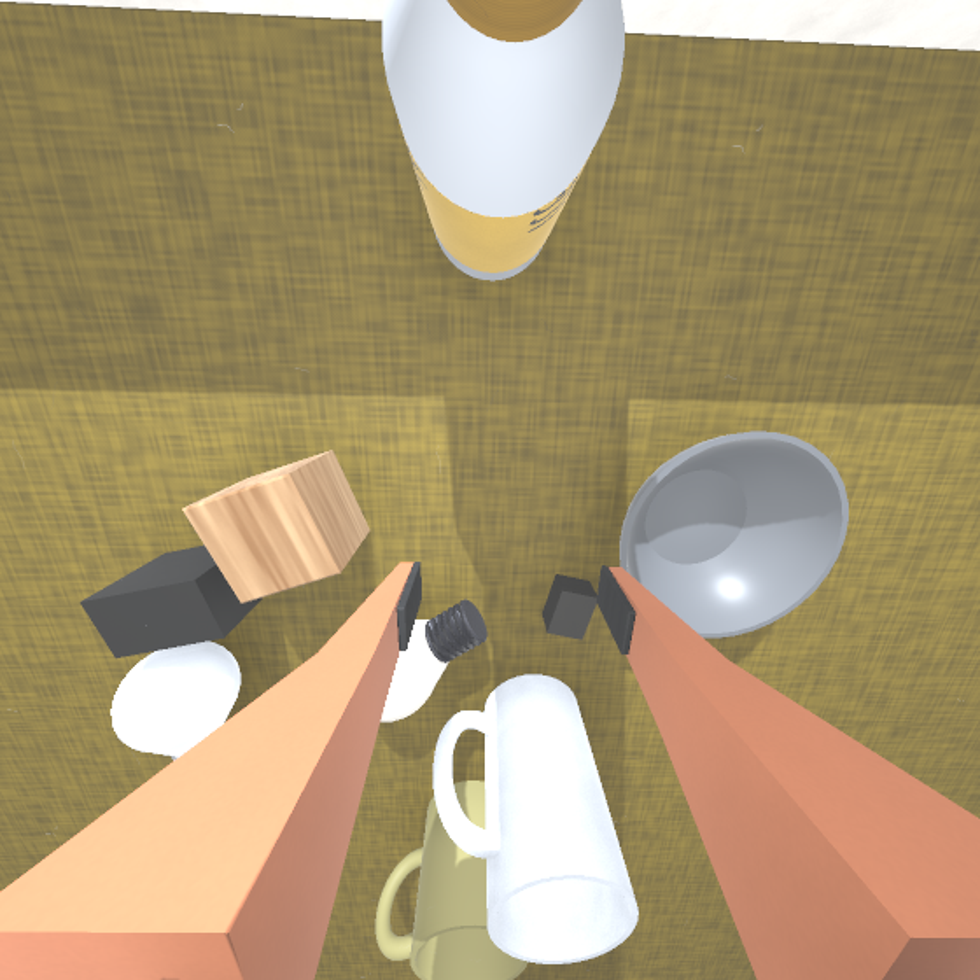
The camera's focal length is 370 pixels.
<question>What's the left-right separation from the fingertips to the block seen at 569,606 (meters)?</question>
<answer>Roughly 0.039m to the right.</answer>
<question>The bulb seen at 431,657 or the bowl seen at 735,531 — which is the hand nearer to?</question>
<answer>The bulb sits closer.</answer>
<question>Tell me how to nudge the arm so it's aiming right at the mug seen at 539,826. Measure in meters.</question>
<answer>Translate 0.016m to the right and 0.127m down.</answer>
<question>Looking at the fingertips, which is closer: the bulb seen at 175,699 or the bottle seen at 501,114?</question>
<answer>The bottle is the closer one.</answer>
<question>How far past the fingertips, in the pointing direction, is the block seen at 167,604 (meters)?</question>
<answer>Approx. 0.033m.</answer>
